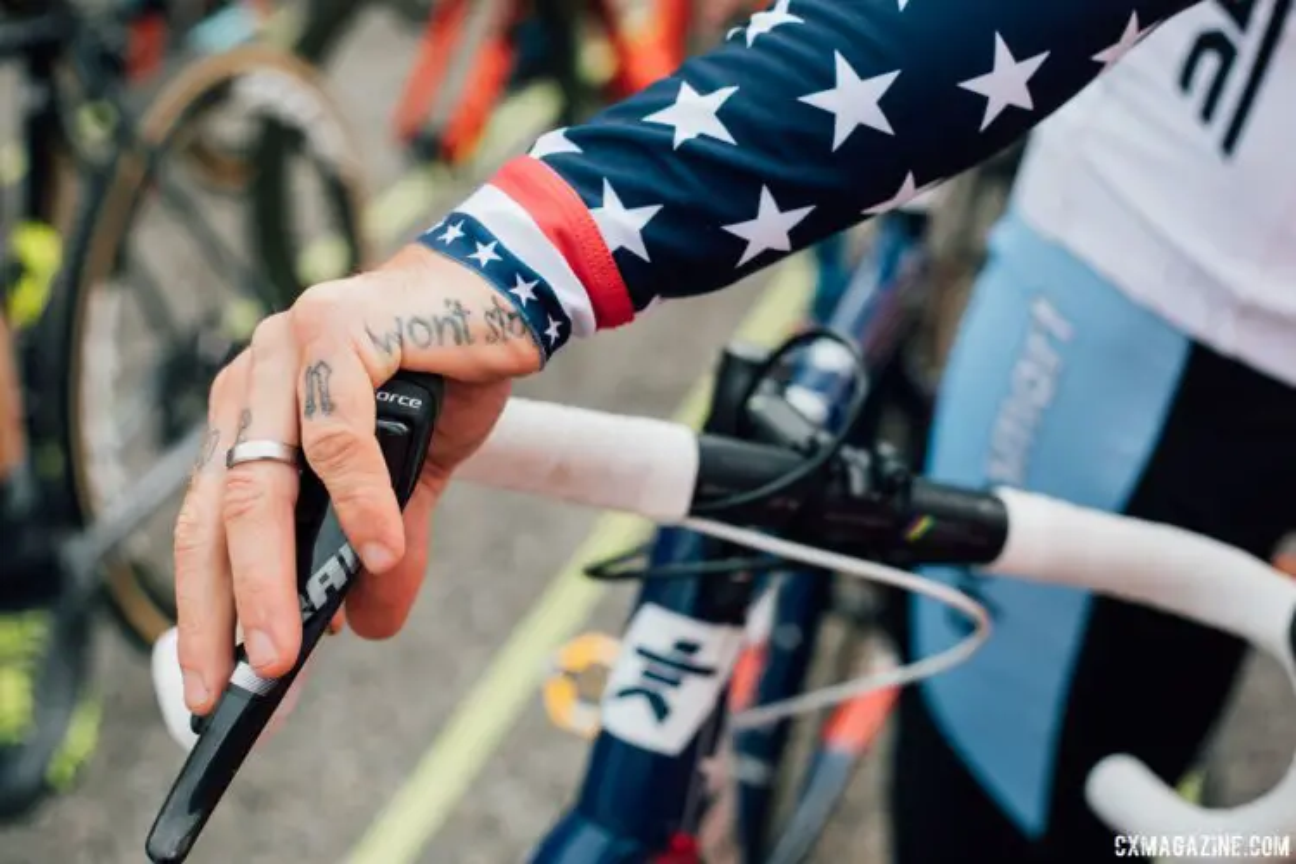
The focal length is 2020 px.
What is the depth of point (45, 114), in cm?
212.6
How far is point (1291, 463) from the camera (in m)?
1.293
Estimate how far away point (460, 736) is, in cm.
224.2
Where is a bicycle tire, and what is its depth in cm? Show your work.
Pixel: (102, 258)
Opposite edges: (118, 621), (222, 56)
Size in the image = sqrt((222 - 118)^2 + (621 - 56)^2) = 574 px
Actual size: about 61.2 cm
Depth = focal length * actual size / size in the image = 2020 * 61.2 / 574 = 215.4 cm
